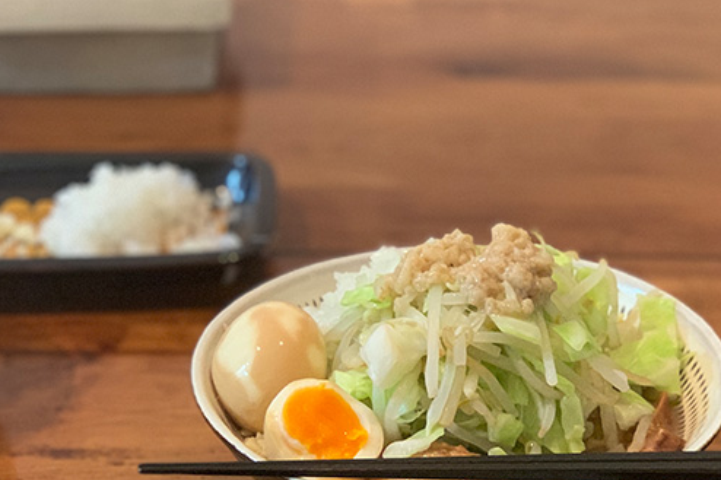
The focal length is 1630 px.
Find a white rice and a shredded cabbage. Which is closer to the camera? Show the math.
White rice: at (135, 215), depth ≈ 83.9 cm
Shredded cabbage: at (504, 362), depth ≈ 58.7 cm
Compare the depths: 58.7 < 83.9
Answer: shredded cabbage
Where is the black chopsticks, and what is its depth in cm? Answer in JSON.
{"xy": [542, 467], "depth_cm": 53.0}
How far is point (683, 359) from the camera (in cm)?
61.7
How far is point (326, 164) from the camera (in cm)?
96.3
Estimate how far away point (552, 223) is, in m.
0.90
